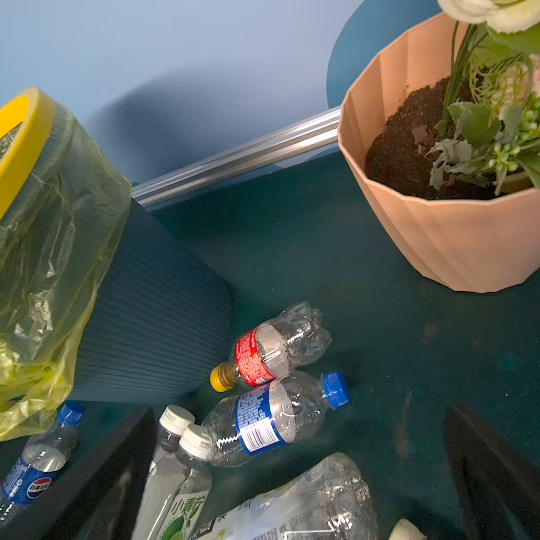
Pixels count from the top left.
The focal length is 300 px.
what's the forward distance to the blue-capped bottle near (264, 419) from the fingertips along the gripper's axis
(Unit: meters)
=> 0.130 m
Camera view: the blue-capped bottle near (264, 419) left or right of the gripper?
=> Left
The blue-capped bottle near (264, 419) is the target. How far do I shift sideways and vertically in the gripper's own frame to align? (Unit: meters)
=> 0.022 m to the left; 0.183 m down
